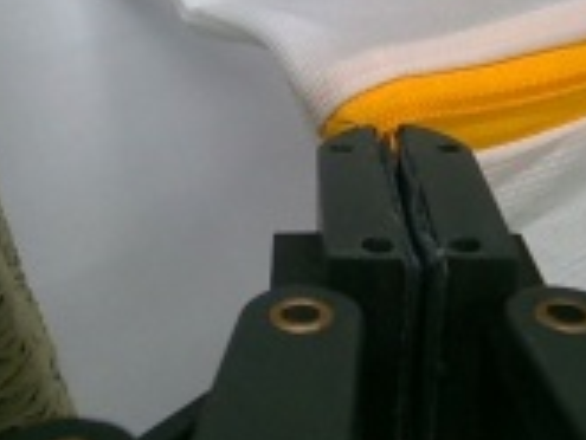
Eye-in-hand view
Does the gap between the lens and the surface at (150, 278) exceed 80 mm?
yes
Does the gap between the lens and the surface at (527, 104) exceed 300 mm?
no
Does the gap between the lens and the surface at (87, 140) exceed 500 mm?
no
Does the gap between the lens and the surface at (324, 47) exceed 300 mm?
no
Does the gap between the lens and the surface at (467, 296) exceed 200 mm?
no
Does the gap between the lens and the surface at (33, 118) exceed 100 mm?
yes
